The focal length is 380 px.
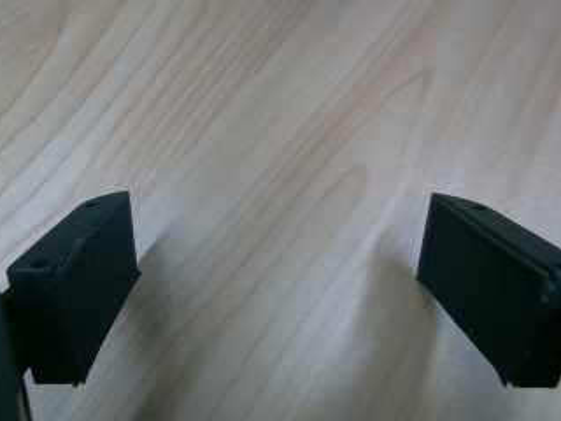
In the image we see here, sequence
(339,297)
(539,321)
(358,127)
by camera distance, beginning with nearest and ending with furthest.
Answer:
(539,321) → (339,297) → (358,127)

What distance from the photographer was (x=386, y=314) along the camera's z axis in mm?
105

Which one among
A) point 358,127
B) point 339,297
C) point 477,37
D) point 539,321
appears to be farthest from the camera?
point 477,37

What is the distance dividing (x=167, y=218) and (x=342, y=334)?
0.059 meters

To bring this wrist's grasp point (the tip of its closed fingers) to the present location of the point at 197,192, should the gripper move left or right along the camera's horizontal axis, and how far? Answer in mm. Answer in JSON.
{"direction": "left", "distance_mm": 25}

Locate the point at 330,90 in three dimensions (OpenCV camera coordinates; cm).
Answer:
(1.7, -4.2, 13.6)

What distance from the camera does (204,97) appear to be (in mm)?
130

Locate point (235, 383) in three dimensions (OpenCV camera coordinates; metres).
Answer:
(-0.011, 0.043, 0.094)

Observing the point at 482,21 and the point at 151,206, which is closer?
the point at 151,206

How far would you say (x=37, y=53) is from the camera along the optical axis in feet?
0.430

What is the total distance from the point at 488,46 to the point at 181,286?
14.3 centimetres

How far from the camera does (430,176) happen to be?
0.408 feet

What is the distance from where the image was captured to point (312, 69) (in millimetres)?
139

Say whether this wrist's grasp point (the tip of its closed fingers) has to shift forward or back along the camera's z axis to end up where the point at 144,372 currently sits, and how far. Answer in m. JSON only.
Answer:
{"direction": "back", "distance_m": 0.021}

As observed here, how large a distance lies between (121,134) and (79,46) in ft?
0.145

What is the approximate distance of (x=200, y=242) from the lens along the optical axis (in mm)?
108

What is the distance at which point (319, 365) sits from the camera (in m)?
0.098

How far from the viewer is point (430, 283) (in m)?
0.100

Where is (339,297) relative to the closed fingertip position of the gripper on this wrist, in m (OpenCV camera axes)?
(0.016, 0.016, -0.008)

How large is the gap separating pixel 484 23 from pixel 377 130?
0.072 metres

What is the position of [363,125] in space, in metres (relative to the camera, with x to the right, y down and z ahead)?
(0.028, -0.029, 0.131)

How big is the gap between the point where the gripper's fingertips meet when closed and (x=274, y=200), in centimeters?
1.1

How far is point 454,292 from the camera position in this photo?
3.44 inches

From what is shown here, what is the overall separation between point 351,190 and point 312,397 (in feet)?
0.196

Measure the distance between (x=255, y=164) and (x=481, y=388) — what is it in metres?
0.086
